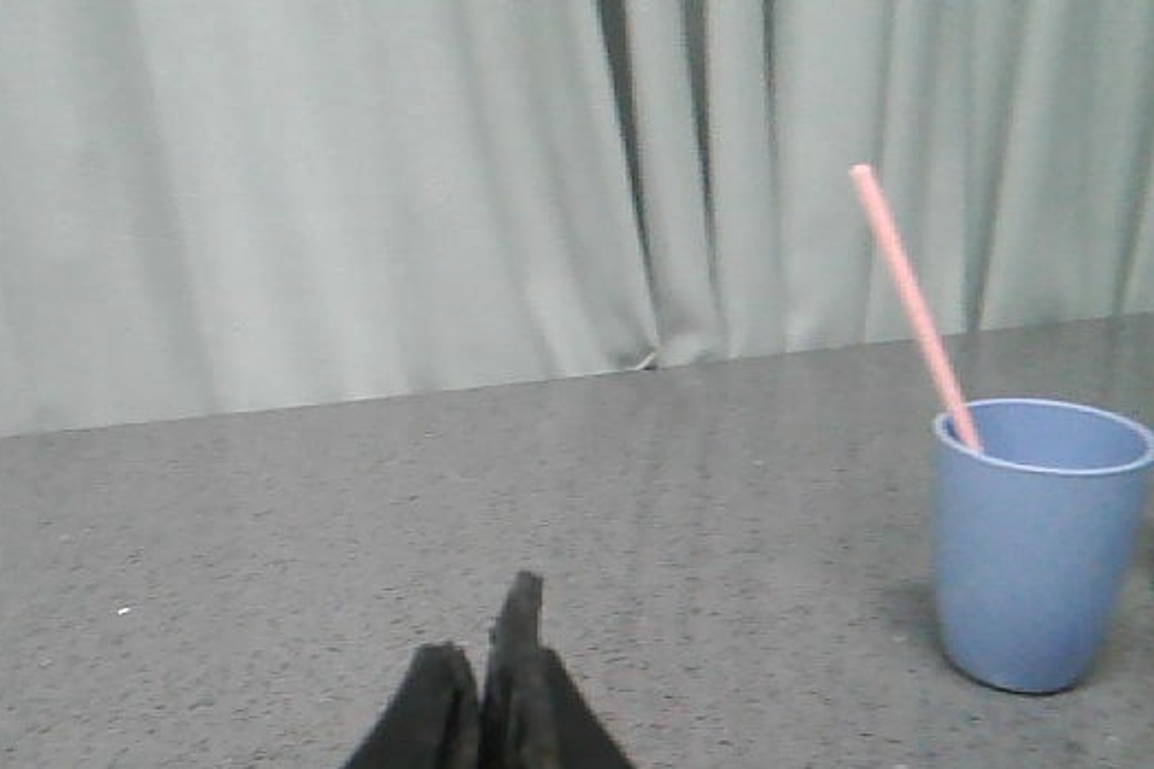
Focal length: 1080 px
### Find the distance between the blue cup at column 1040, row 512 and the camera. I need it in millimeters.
401 millimeters

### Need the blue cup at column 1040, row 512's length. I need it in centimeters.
11.9 centimeters

